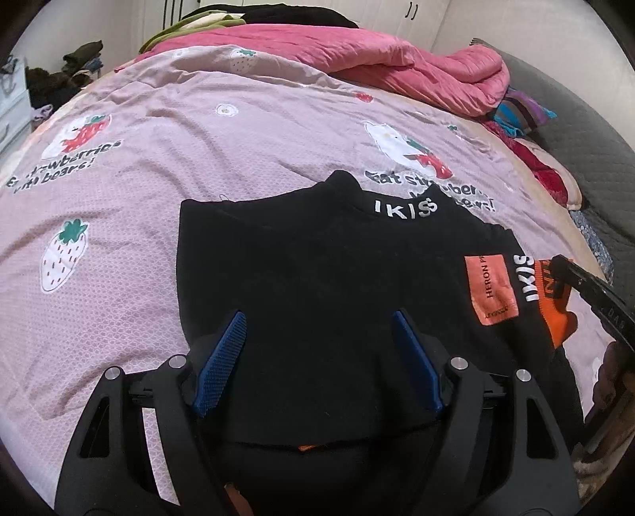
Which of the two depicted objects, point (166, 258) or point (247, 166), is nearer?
point (166, 258)

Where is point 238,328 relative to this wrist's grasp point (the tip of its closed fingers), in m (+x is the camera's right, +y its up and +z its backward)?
(-0.036, 0.000, 0.025)

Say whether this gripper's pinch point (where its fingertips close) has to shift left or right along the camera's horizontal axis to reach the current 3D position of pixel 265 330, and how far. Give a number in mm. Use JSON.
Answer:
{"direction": "left", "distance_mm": 29}

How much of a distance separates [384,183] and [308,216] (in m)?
0.130

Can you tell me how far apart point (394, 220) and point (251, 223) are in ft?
0.443

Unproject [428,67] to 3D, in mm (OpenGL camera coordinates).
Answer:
(443, 740, -693)

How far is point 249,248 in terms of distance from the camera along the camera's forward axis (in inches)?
6.45

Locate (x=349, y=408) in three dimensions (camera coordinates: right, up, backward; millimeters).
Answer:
(17, -83, -111)

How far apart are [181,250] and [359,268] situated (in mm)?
130

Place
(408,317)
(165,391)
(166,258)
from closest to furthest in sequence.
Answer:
(165,391) → (408,317) → (166,258)

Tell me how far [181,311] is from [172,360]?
0.067 metres

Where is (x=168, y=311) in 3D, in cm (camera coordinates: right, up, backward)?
(-9.9, -3.9, -13.7)

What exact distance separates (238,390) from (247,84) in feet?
1.464

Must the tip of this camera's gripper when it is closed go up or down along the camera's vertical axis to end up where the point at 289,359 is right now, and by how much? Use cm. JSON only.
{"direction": "down", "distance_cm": 2.3}

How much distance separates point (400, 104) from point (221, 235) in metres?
0.607

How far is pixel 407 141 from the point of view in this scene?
383mm

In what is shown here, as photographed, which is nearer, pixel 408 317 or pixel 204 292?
pixel 408 317

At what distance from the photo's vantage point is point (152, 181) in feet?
0.621

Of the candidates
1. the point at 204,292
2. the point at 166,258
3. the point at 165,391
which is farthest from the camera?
the point at 166,258

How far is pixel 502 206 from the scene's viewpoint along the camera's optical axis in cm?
33.9

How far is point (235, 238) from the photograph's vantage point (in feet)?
0.540

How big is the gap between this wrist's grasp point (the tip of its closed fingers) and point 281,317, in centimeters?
2.3

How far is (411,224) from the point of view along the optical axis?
23.3 centimetres

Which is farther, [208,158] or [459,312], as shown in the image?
[208,158]

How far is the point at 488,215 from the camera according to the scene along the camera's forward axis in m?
0.311

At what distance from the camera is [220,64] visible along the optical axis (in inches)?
13.75

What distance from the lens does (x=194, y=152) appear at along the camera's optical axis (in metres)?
0.223
